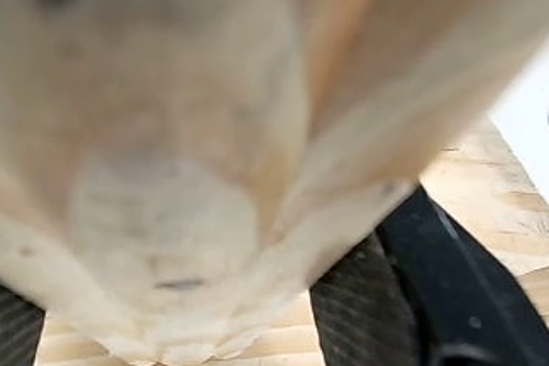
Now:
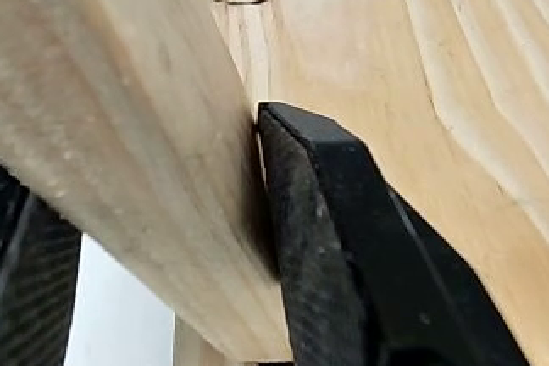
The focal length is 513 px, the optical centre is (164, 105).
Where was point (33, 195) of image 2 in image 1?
on the gripper
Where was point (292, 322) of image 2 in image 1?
on the gripper
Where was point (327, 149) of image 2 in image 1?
on the gripper
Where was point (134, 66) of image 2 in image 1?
moved
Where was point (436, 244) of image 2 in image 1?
on the gripper
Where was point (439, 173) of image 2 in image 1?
out of view
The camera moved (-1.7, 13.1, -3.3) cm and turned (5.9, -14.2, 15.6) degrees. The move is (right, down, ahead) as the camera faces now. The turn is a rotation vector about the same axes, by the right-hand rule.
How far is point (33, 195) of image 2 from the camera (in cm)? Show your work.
Same point in image 1: it moves with the camera, so can't triangulate
Estimated depth ≈ 6.4 cm
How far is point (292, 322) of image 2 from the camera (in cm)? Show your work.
Same point in image 1: it moves with the camera, so can't triangulate
Estimated depth ≈ 7.6 cm
